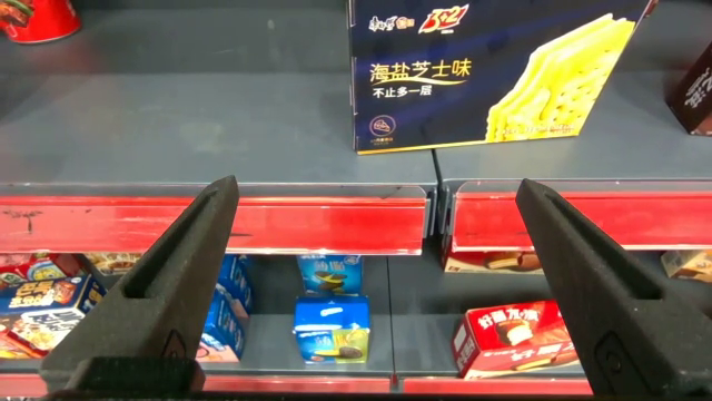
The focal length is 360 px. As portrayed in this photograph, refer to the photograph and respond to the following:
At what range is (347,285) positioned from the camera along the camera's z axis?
1.865 feet

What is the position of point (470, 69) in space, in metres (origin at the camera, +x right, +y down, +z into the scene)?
(0.069, -0.076, 0.215)

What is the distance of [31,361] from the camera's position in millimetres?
548

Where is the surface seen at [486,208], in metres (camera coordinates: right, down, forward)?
(0.085, 0.007, 0.233)

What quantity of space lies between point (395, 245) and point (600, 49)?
0.557 ft

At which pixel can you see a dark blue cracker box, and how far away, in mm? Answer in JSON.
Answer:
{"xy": [488, 72], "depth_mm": 218}

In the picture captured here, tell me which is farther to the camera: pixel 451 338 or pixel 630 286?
pixel 451 338

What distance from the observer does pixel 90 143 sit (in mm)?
268

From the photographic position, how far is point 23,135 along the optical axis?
0.274 metres

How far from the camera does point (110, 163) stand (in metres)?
0.253

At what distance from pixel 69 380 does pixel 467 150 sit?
0.238 metres

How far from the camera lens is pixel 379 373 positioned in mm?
538

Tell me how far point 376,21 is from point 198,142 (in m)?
0.155

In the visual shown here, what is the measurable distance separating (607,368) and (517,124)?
0.197 m

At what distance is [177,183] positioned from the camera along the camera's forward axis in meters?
0.239

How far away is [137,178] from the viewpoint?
242mm

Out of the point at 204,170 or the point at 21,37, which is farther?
the point at 21,37

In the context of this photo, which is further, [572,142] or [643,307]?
[572,142]
